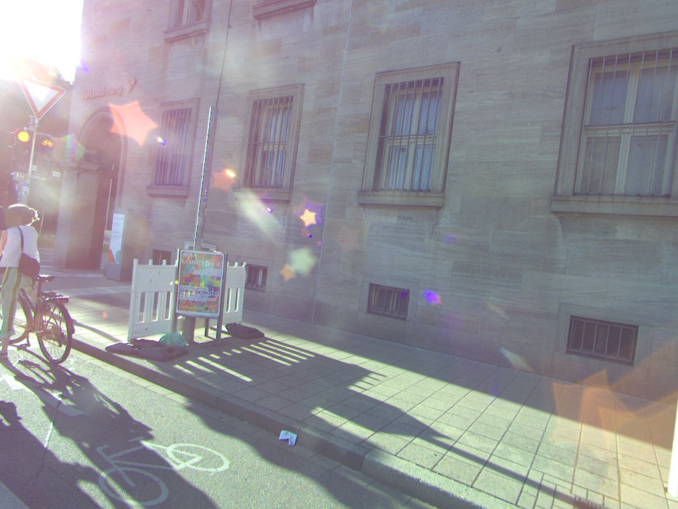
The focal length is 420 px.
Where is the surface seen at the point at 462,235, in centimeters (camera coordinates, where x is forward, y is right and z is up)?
(689, 204, 30)

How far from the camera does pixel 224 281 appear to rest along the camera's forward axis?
5.85 metres

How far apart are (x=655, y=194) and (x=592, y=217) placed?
0.80 meters

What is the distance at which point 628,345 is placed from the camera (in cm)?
565

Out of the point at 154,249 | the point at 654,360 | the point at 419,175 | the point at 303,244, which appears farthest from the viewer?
the point at 154,249

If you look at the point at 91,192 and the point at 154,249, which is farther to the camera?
the point at 91,192

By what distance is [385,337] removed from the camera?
7476mm

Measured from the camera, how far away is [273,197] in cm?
904

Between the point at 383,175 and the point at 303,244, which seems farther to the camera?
the point at 303,244

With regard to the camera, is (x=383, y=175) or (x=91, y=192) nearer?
(x=383, y=175)

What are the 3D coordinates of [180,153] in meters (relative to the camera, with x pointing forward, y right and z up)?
(11.30, -4.19, 2.57)

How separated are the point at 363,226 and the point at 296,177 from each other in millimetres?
1986

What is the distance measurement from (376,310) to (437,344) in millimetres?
1406

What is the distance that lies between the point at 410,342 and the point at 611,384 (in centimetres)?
298

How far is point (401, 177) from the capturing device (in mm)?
7890

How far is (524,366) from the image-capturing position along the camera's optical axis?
6.18 metres

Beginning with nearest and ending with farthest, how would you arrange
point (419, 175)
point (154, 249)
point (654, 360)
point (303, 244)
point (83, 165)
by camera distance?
1. point (654, 360)
2. point (419, 175)
3. point (303, 244)
4. point (154, 249)
5. point (83, 165)

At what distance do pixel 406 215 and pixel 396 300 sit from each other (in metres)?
1.53

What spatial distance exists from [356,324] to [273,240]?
106 inches

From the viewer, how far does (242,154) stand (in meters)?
9.75

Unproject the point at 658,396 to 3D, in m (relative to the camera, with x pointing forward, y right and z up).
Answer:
(5.28, 4.16, -1.78)

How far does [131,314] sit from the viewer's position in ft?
25.3

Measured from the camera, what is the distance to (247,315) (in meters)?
8.54
